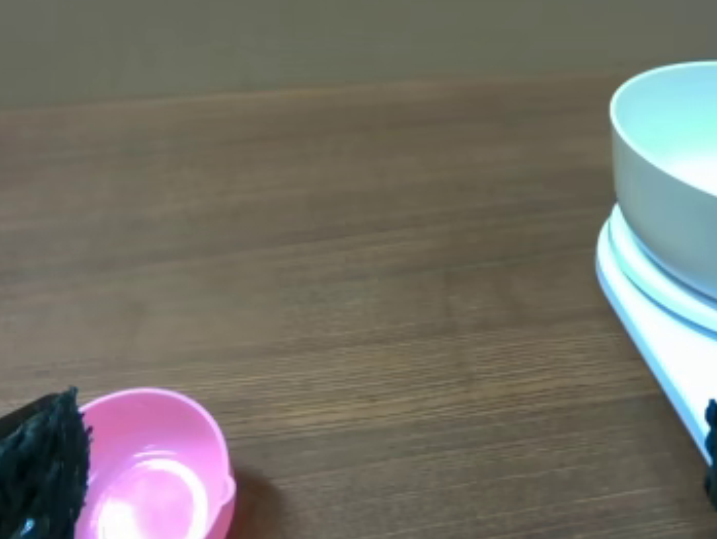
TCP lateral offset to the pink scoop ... Left by 9 centimeters.
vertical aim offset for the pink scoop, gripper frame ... Down by 13 centimeters.
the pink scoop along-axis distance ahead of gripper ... 10 centimeters.
